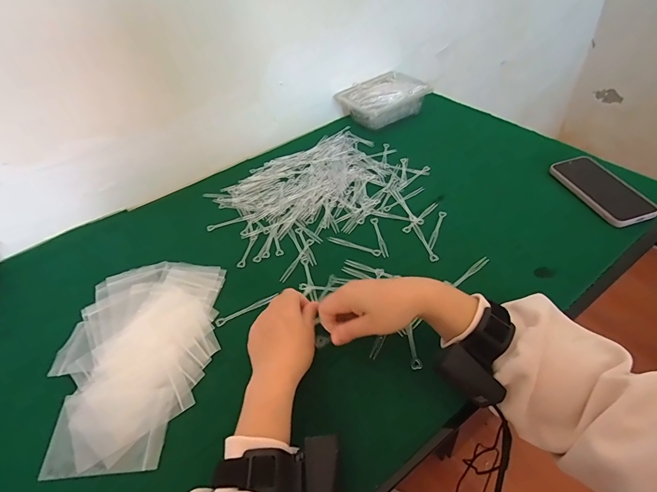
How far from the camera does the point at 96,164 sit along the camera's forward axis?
65.5 cm

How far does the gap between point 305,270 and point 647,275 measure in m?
1.34

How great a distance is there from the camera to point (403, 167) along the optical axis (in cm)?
67.4

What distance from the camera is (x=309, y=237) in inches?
22.97

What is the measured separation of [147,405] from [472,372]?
1.129 feet

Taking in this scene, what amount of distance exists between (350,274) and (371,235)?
0.269 feet

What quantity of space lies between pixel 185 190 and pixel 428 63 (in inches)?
24.62

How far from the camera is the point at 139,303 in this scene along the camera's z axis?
51.1 cm

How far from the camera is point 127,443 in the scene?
0.40 meters

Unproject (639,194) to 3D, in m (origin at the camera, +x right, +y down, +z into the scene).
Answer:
(0.471, -0.079, 0.532)

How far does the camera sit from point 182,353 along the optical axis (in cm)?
45.3

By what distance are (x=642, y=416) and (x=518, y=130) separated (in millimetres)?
567

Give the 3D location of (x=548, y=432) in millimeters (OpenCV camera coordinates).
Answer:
(216, 184, 351)

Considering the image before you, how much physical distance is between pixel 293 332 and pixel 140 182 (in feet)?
1.53

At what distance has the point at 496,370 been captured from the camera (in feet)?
1.16

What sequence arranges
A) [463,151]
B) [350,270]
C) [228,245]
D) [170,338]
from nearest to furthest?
[170,338]
[350,270]
[228,245]
[463,151]

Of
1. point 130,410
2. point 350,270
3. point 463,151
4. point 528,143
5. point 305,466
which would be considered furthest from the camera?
point 463,151

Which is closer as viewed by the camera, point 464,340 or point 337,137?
point 464,340

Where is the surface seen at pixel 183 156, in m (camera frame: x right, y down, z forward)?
(-0.264, -0.165, 0.706)

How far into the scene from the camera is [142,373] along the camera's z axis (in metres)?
0.44

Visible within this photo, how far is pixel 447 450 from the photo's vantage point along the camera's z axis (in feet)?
3.02

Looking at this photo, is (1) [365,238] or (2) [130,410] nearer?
(2) [130,410]

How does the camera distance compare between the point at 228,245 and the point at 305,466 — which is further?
the point at 228,245
